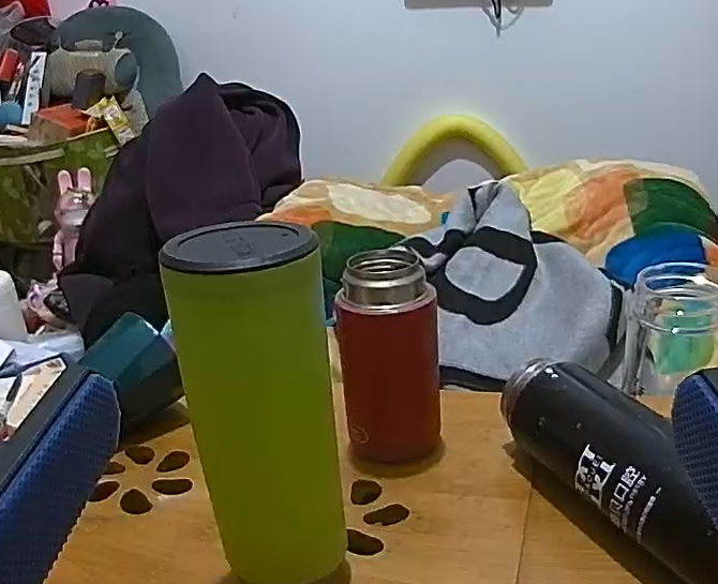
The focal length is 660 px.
The depth of point column 300, row 319 is 258mm.
A string stretched from point column 300, row 319 to point column 70, row 348 would measure 930mm.
The estimated depth of point column 418, row 530 from the camera is 358mm.
From the viewpoint of this photo, point column 268, row 463 is 272mm away.
Looking through the camera, point column 61, row 25 is about 1991mm away.
Point column 46, row 436 lies at roughly 94mm from the camera.
Measured from the camera, the closer of point column 405, row 99 and point column 70, row 348 is point column 70, row 348.
Between point column 46, row 436 and point column 418, row 530, the distance is 298mm.
